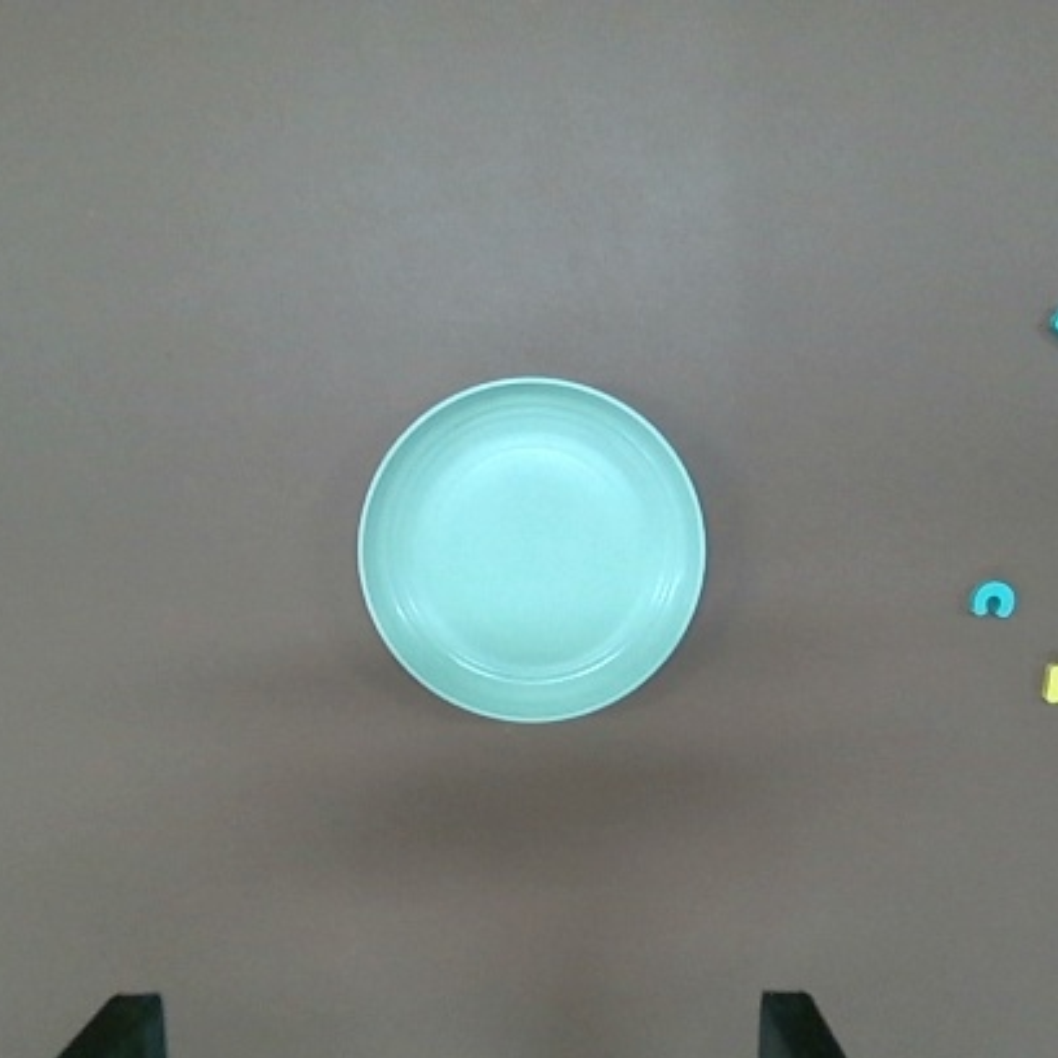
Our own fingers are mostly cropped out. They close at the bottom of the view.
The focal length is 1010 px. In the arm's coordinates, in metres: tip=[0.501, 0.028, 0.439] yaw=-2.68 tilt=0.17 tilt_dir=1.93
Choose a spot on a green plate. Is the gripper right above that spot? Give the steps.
Green plate: pixel (530, 519)
Where the gripper would land: (523, 551)
Error right in the image ≈ 0.004 m
Error up in the image ≈ 0.018 m
Image right, in the arm's axes = (cos(yaw), sin(yaw)) = (cos(-2.68), sin(-2.68)) = (-0.895, -0.445)
Image up, in the arm's axes = (-sin(yaw), cos(yaw)) = (0.445, -0.895)
Move = error right * image right + error up * image up = 0.004 * (-0.895, -0.445) + 0.018 * (0.445, -0.895) = (0.004, -0.018) m
Goal = tip + move = (0.501, 0.028) + (0.004, -0.018) = (0.505, 0.010) m
Length of the move = sqrt(0.004^2 + (-0.018)^2) = 0.018 m
Lined up (within 0.02 m)? 0.018 < 0.02, so yes
